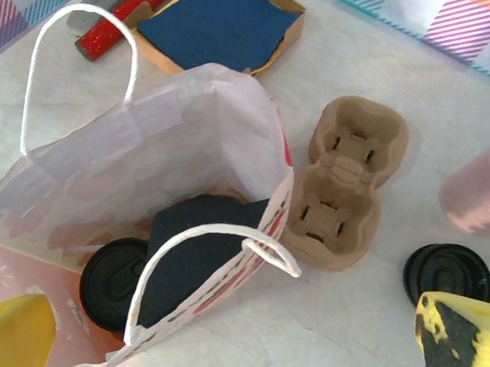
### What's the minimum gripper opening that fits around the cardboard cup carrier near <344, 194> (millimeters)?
My estimate is 91mm.

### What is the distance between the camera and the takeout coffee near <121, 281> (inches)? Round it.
Roughly 14in.

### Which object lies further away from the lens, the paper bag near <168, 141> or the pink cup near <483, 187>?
The pink cup sits farther back.

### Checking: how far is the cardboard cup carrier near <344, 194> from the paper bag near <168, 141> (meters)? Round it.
It's about 0.22m.

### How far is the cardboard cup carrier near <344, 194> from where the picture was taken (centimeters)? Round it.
43cm from the camera.

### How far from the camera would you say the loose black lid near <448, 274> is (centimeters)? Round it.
Maybe 43cm.

